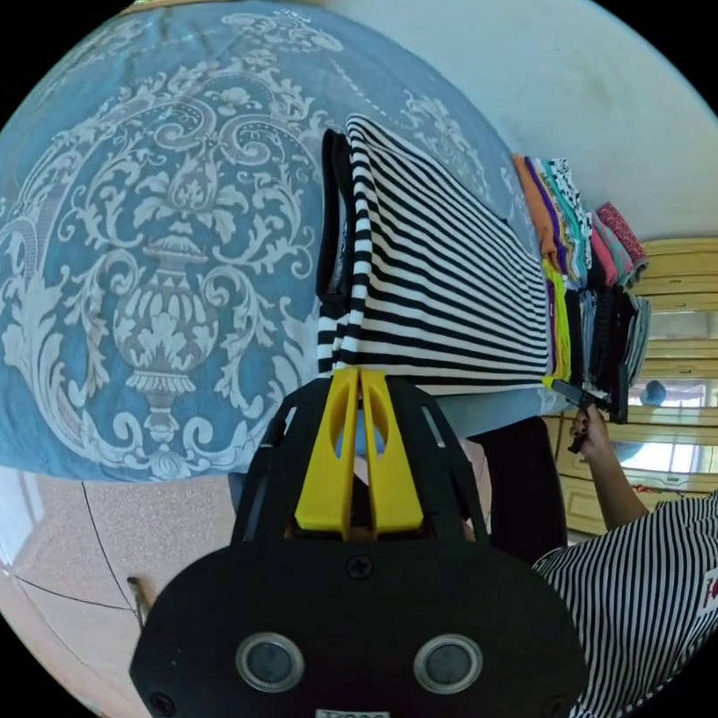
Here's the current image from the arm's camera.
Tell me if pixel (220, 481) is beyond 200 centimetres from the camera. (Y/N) N.
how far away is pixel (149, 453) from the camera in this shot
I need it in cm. 18.9
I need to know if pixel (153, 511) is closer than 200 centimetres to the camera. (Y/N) Y.
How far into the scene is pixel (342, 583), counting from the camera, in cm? 4.0
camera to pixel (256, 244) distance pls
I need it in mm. 275
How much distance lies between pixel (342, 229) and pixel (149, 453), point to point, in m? 0.373
